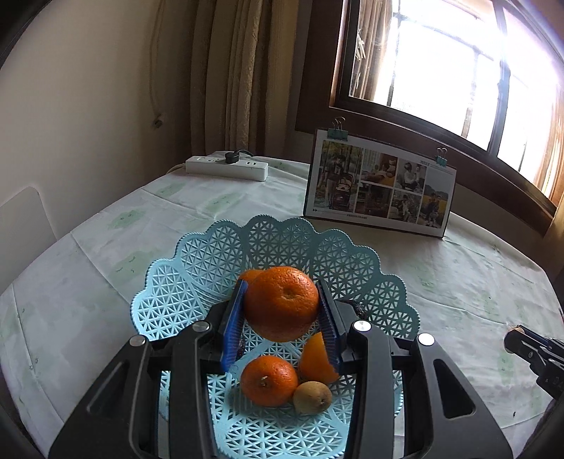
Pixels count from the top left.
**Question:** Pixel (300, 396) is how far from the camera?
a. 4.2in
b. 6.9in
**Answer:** a

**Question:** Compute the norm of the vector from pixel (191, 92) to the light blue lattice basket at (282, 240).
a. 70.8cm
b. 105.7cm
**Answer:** a

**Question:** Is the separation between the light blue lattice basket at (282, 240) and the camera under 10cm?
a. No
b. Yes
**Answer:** a

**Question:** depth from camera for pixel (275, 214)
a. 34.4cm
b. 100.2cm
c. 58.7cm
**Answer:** a

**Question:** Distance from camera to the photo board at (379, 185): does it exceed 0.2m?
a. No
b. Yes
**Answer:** b

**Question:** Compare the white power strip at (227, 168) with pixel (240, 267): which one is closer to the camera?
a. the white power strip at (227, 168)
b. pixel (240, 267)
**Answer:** b

